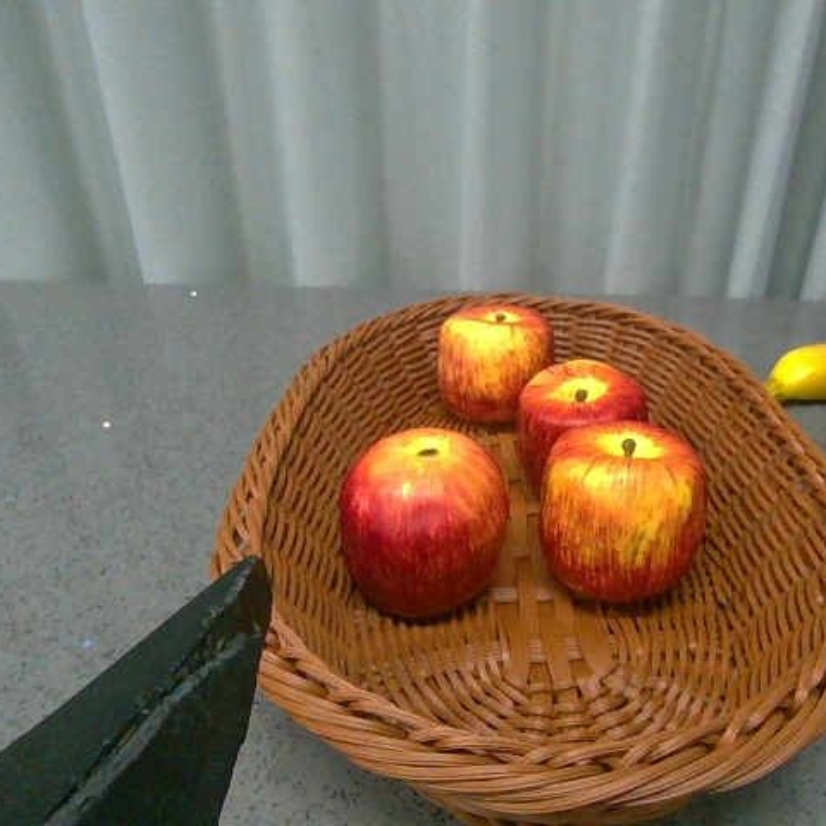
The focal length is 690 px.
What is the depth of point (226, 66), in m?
0.62
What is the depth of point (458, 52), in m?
0.59
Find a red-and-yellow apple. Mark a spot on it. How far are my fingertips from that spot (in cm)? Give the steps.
Where the fingertips would meet: pixel (545, 567), depth ≈ 10.2 cm
Red-and-yellow apple: pixel (425, 494), depth ≈ 25.6 cm
Forward = object depth − fingertip depth = 25.6 − 10.2 = 15.4 cm
Right of the fingertips ≈ -3.1 cm
Down from the fingertips ≈ 0.5 cm
Distance = √(forward² + right² + down²) = √(15.4² + (-3.1)² + 0.5²) = 15.7 cm
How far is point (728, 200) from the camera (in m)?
0.66
